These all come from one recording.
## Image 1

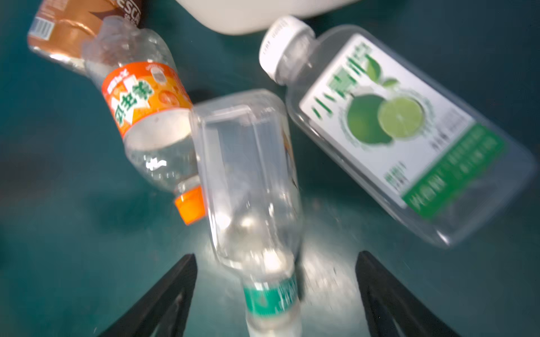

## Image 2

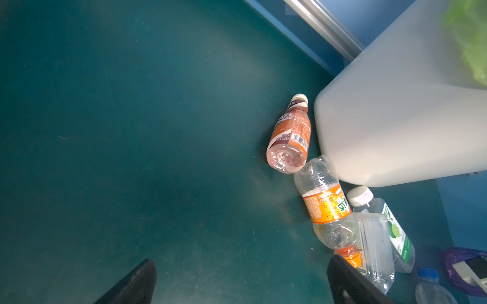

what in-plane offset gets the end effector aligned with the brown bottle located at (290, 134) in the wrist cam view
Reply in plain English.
7.1 cm to the right and 1.5 cm up to line up with the brown bottle located at (290, 134).

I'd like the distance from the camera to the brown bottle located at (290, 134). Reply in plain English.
Roughly 23.0 cm.

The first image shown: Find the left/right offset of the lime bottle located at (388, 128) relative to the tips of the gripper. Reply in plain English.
My estimate is 6.6 cm to the right.

